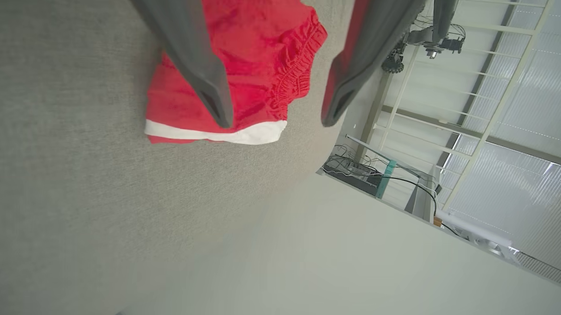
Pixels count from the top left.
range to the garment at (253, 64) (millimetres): 174
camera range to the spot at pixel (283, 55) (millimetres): 197
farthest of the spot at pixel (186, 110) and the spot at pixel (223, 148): spot at pixel (223, 148)
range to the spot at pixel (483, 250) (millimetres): 798
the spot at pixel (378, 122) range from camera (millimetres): 2182
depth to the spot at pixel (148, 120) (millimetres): 146
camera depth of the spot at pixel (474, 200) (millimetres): 1961
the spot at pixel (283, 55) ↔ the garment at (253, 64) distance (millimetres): 38
